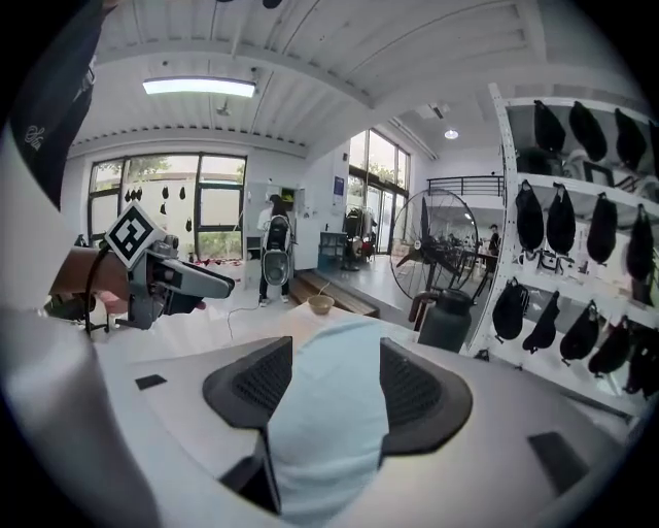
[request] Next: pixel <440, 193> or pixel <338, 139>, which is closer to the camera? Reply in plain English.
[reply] Comparing pixel <440, 193> and pixel <338, 139>, the smaller distance from the camera belongs to pixel <440, 193>.
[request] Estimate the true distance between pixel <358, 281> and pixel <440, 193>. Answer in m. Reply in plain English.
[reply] The real-world distance between pixel <358, 281> and pixel <440, 193> is approximately 2.02 meters.
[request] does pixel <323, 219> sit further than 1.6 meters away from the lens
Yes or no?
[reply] yes
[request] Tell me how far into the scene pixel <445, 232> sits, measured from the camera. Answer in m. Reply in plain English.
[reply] Measured from the camera, pixel <445, 232> is 0.92 meters away.
